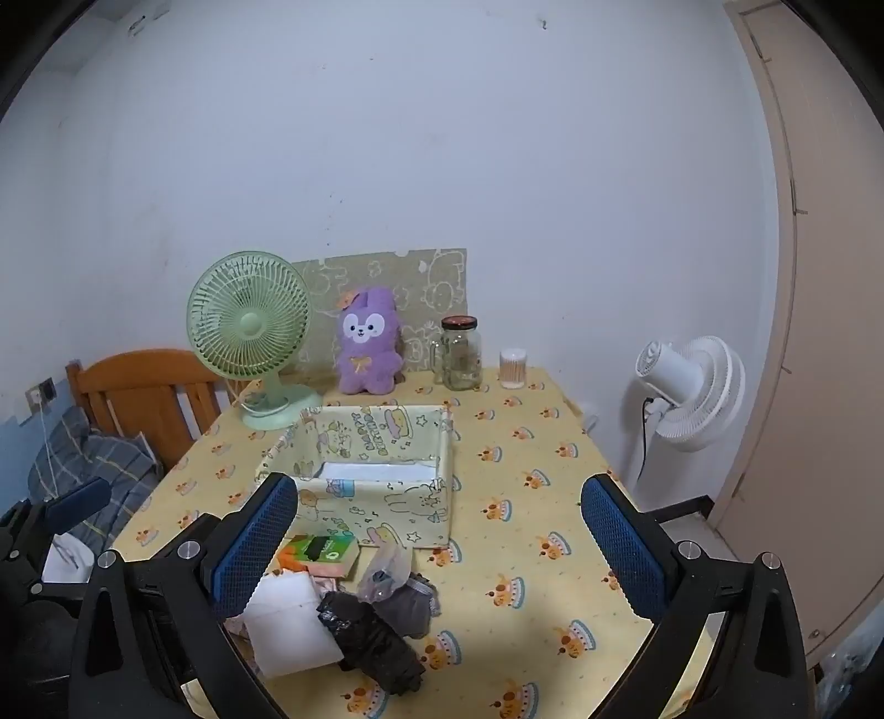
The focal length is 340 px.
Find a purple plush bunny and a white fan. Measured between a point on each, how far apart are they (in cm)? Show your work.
Purple plush bunny: pixel (369, 363), depth ≈ 67.1 cm
White fan: pixel (698, 380), depth ≈ 61.1 cm
Difference across the image ≈ 72.6 cm
Depth difference = 67.1 - 61.1 = 6.0 cm
Straight-line distance = sqrt(difference across the image^2 + depth difference^2) = sqrt(72.6^2 + 6.0^2) = 72.8 cm
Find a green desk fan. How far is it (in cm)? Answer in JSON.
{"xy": [250, 303], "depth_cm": 45.8}
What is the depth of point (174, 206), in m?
0.600
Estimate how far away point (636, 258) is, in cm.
70.4
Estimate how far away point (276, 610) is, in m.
0.205
